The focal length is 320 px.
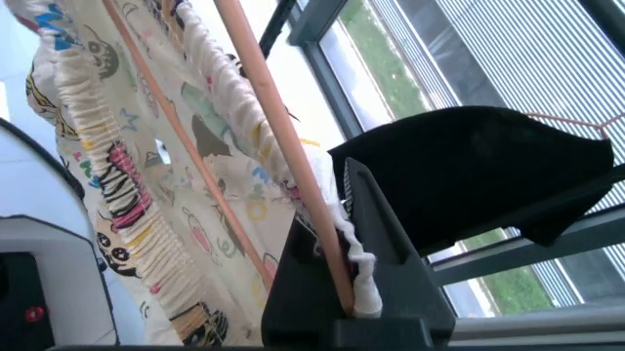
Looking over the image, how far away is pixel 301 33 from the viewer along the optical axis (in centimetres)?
125.7

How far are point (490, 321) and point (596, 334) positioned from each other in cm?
30.7

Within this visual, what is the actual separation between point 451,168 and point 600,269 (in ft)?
3.091

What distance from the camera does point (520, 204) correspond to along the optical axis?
0.575 meters

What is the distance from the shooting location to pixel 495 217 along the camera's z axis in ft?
2.001

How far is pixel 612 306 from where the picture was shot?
0.861m

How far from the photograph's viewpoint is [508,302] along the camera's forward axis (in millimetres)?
1312

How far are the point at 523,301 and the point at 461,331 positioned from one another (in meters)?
0.306

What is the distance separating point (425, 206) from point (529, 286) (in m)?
0.952

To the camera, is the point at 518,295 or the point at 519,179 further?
the point at 518,295

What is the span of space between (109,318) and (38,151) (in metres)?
0.641

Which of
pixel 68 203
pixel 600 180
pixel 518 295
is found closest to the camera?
pixel 600 180

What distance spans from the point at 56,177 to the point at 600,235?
1.713 m

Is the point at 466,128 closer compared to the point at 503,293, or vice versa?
the point at 466,128

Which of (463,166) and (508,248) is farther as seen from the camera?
(508,248)

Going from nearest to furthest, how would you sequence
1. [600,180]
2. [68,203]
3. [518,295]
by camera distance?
[600,180], [68,203], [518,295]

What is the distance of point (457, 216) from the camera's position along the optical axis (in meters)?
0.641

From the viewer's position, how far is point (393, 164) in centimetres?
62.0

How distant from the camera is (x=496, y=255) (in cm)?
121.6

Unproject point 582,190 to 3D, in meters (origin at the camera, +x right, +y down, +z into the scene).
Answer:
(0.464, 0.027, 0.524)

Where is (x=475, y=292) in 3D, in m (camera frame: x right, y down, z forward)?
(0.754, 0.531, 1.413)

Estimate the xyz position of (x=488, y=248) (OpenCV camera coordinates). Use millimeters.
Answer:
(737, 300, 1279)

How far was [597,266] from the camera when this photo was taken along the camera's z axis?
1.063m
